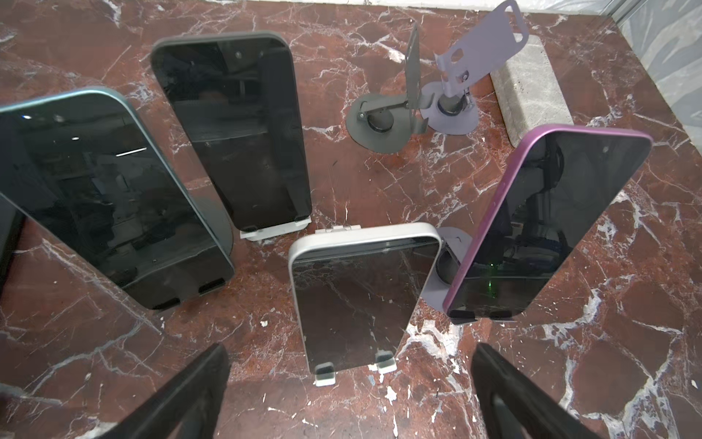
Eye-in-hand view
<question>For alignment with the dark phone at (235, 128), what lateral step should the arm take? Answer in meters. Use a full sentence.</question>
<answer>The off-center distance of the dark phone at (235, 128) from the gripper centerline is 0.073 m to the left.</answer>
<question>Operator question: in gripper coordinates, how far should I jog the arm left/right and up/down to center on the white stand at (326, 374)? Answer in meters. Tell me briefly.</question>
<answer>You'd move 0.019 m to the left and 0.106 m down.</answer>
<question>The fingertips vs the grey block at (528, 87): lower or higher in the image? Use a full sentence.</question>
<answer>In the image, the fingertips appear lower than the grey block at (528, 87).</answer>
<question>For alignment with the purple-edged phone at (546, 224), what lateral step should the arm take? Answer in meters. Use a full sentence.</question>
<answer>The off-center distance of the purple-edged phone at (546, 224) from the gripper centerline is 0.120 m to the right.</answer>
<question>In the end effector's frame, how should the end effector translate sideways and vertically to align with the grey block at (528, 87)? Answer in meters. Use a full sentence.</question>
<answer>Move the gripper 0.230 m to the right and 0.086 m up.</answer>
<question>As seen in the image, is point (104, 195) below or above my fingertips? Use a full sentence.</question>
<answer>In the image, point (104, 195) is above the fingertips.</answer>
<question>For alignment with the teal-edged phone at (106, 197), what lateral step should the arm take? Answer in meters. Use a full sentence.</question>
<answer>The off-center distance of the teal-edged phone at (106, 197) from the gripper centerline is 0.138 m to the left.</answer>
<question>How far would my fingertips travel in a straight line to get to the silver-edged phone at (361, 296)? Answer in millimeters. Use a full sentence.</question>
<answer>The silver-edged phone at (361, 296) lies roughly 37 mm from the fingertips.</answer>
